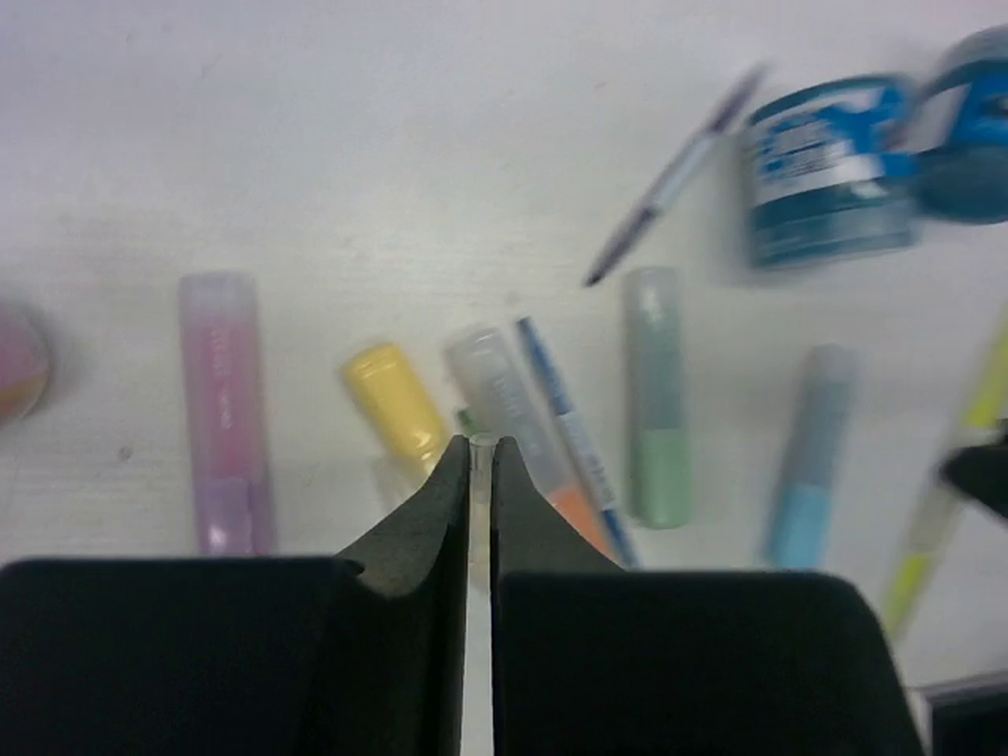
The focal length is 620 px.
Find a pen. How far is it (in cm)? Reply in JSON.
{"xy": [678, 174], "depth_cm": 31.2}
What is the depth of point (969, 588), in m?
0.383
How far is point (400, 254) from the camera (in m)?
0.264
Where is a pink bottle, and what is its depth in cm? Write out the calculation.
Position in the image: (232, 496)
Endpoints: (189, 417), (261, 411)
Size in the image = sqrt((261 - 189)^2 + (417 - 411)^2) = 72 px
Real size ≈ 2.6 cm
Depth = focal length * real size / size in the image = 620 * 2.6 / 72 = 22.4 cm
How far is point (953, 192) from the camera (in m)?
0.299
